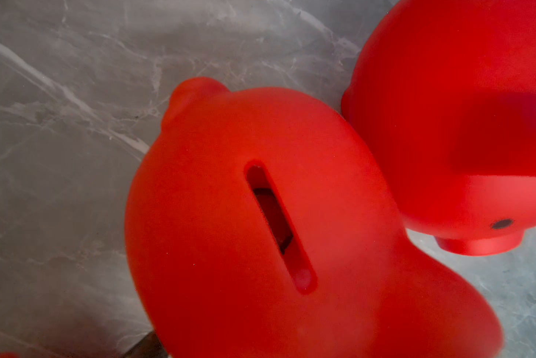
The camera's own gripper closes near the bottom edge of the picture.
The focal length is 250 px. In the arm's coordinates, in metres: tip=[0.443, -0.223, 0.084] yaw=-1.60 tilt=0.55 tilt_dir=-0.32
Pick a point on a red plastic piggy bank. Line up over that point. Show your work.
Red plastic piggy bank: pixel (496, 105)
Going straight down, the gripper lands at: (272, 293)
Gap right in the image ≈ 0.059 m
Gap up in the image ≈ 0.077 m
Image right, in the arm's axes = (cos(yaw), sin(yaw)) = (cos(-1.60), sin(-1.60)) = (-0.029, -1.000)
Image up, in the arm's axes = (-sin(yaw), cos(yaw)) = (1.000, -0.029)
Move = gap right × image right + gap up × image up = 0.059 × (-0.029, -1.000) + 0.077 × (1.000, -0.029) = (0.075, -0.061) m
New position = tip + move = (0.443, -0.223) + (0.075, -0.061) = (0.518, -0.284) m
Distance to move = √(0.075² + (-0.061)²) = 0.097 m
Lined up before the move (within 0.02 m)? 0.097 ≥ 0.02, so no
